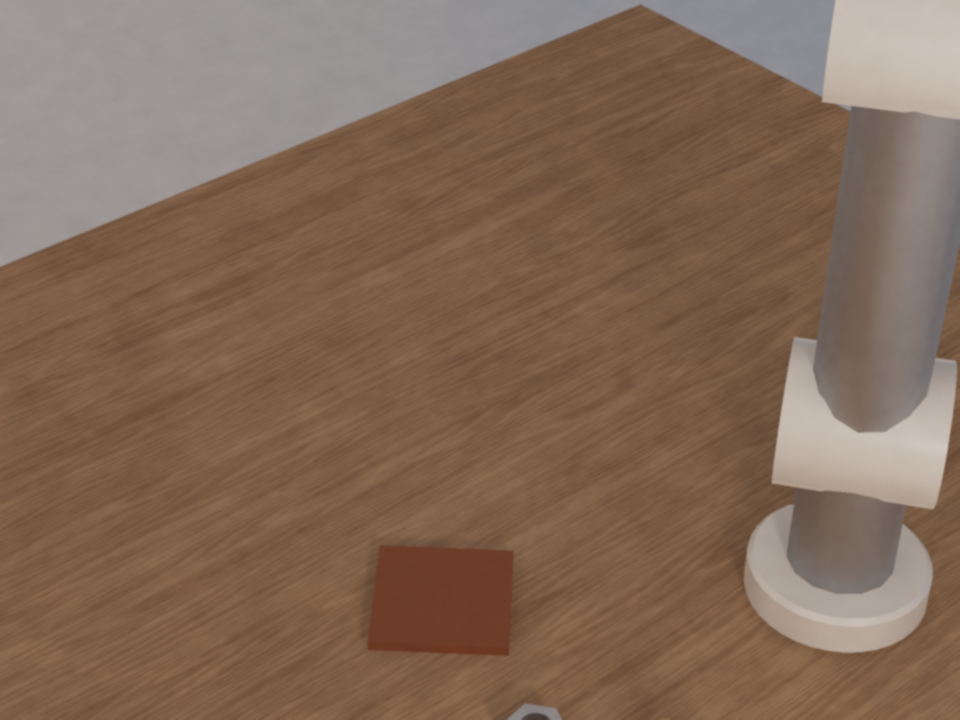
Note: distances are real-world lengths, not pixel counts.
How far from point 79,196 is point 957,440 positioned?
209.7cm

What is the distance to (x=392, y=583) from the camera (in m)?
1.482

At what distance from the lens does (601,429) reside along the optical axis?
1.646 meters

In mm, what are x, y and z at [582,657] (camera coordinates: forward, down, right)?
(1435, 220, 76)

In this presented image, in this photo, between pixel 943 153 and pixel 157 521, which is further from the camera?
pixel 157 521

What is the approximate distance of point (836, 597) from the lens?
1439 mm

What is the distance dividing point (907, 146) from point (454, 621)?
0.515m

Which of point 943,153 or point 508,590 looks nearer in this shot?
point 943,153

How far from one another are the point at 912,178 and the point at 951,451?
0.509 meters

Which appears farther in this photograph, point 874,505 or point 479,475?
point 479,475

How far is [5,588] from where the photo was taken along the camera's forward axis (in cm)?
148.5

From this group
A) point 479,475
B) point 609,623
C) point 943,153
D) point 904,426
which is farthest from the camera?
point 479,475

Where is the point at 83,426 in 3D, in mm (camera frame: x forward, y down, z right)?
(1640, 56, -335)

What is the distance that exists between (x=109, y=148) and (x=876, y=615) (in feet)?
7.786

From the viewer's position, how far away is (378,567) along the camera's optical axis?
1.496 m

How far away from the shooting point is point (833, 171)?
6.495ft

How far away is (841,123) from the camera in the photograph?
205.6cm

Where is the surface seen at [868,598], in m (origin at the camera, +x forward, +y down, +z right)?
(1.438, 0.177, 0.288)

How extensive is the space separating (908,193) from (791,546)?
1.205ft

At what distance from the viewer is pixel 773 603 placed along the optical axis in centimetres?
144.4

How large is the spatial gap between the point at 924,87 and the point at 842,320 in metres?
0.217

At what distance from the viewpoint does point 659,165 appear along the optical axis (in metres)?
1.985

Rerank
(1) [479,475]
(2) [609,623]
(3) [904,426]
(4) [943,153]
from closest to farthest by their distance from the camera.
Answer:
(4) [943,153] → (3) [904,426] → (2) [609,623] → (1) [479,475]
